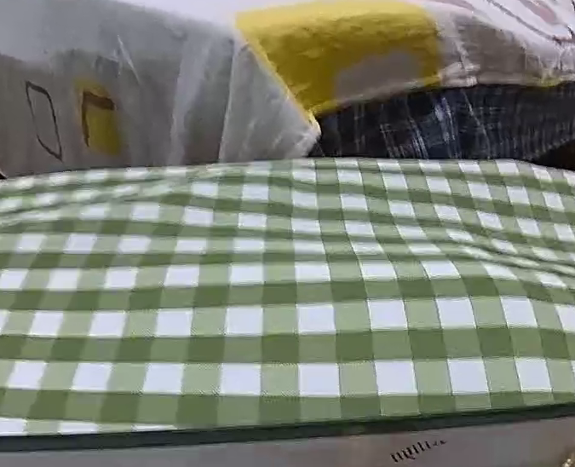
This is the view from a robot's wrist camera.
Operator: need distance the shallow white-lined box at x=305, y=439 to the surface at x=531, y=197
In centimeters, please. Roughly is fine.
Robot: 27 centimeters
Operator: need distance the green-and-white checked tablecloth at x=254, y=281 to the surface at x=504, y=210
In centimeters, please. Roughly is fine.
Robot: 18 centimeters
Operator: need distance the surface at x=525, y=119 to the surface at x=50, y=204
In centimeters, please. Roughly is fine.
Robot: 63 centimeters
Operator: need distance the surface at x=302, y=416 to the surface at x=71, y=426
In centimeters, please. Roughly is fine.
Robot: 8 centimeters
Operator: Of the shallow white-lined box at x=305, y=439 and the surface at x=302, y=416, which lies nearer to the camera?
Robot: The shallow white-lined box at x=305, y=439
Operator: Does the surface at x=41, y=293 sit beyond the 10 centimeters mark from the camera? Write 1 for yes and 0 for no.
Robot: 1
